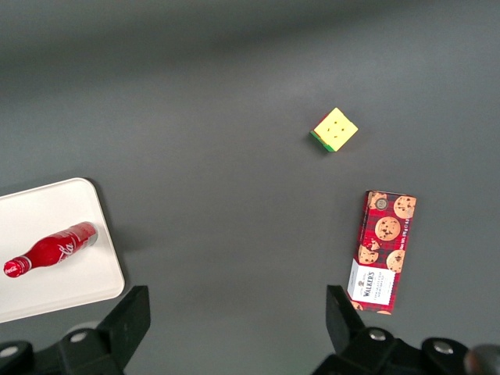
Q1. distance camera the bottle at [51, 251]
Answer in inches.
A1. About 20.0 inches from the camera.

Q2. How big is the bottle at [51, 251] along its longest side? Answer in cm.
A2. 18.0 centimeters end to end.

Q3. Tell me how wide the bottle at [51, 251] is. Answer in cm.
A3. About 5.1 centimeters.

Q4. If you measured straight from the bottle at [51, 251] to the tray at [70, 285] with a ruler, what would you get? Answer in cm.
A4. I'd say 18.7 centimeters.

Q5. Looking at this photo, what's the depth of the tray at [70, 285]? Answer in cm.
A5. Depth: 65.3 centimeters.

